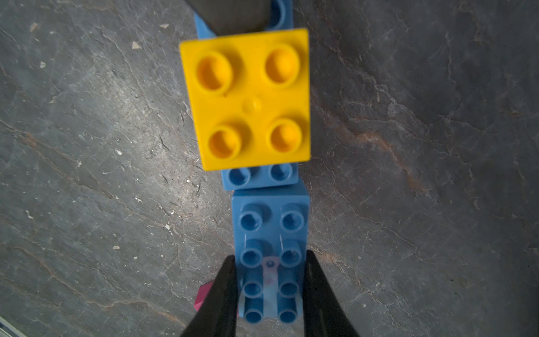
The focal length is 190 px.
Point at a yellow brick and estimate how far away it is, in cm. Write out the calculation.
Position in the image: (246, 73)
Opposite edges: (191, 105), (308, 94)
Size in pixels = √((308 − 191)² + (105 − 94)²) = 118 px
Physical size ≈ 3.2 cm
Depth = focal length × physical size ÷ size in pixels = 190 × 3.2 ÷ 118 = 5.2 cm
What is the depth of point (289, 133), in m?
0.05
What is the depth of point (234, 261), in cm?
8.7
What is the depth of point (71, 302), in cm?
19.5
